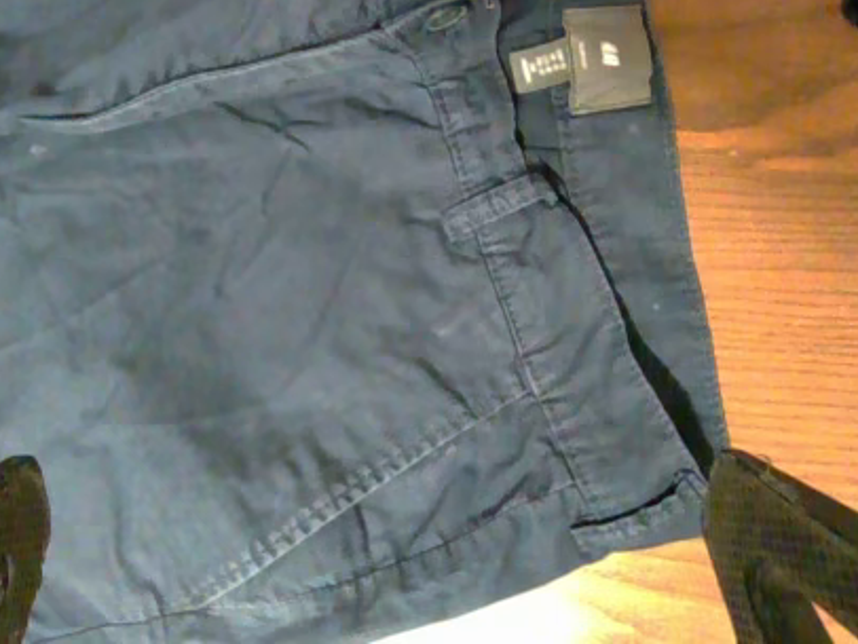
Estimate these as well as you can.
would 40 centimetres of forward travel leave the gripper short of the navy fabric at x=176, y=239
Write 1 for yes and 0 for no. 0
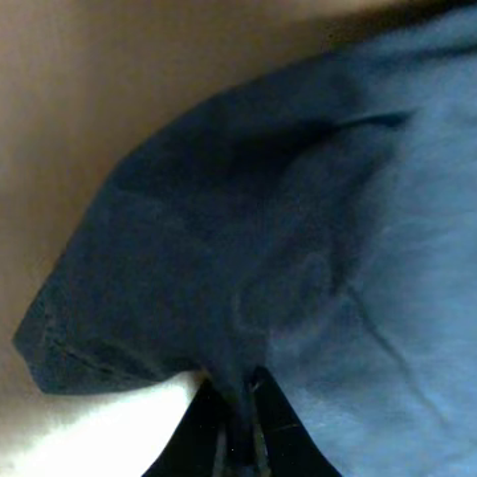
would 7 centimetres of forward travel leave the gripper short of the navy fabric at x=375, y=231
Write 1 for yes and 0 for no. 0
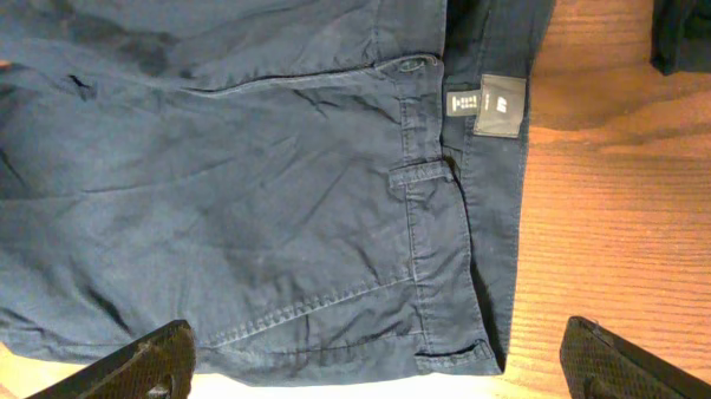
would 8.6 centimetres of forward travel leave the gripper short of the navy fabric at x=250, y=193
Write 1 for yes and 0 for no. 1
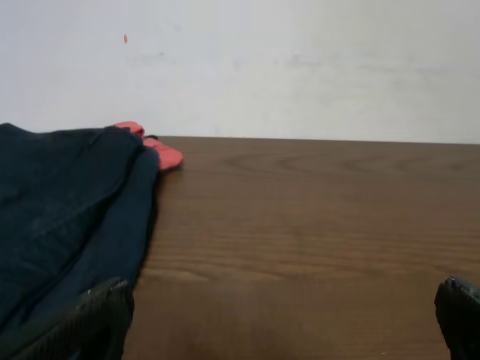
would 60 centimetres of forward travel leave the gripper short of the navy fabric at x=60, y=184
Write 1 for yes and 0 for no. 0
